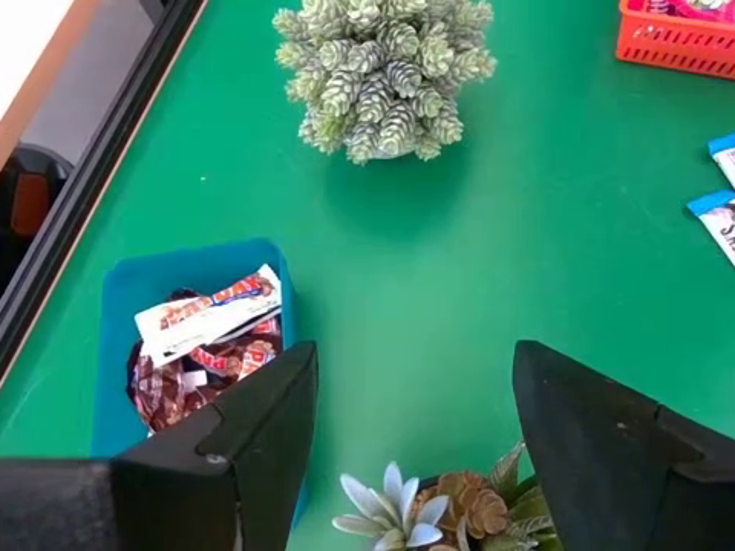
Operator: What depth does the camera see the blue tray at pixel (182, 363) at in centimetres? Leave out the unit.
Robot: 34.9
Operator: Along the viewing direction, how far away is point (408, 371) in centimetres? Leave out the unit.
Robot: 35.4
Operator: Please tell me the depth of point (71, 432) as seen from the camera. In centimetres, please. Leave out the unit.
Robot: 36.3
Operator: Point (423, 89) and point (342, 178): how much farther off is the second one in centimetres? Leave out the unit.
Robot: 10.8
Operator: Estimate the camera's range to point (274, 187). In centimetres, please. Leave out the unit.
Robot: 42.1
Operator: Roughly how far is the blue tray at pixel (182, 363) from point (449, 378) in the actual scene in centimetres? Leave out the unit.
Robot: 18.9
Operator: Along the viewing direction, how far away is point (671, 392) in centimetres? Leave out the unit.
Robot: 33.1
Operator: Depth of point (449, 378) from the viewer in centimetres? Leave out the unit.
Robot: 34.9
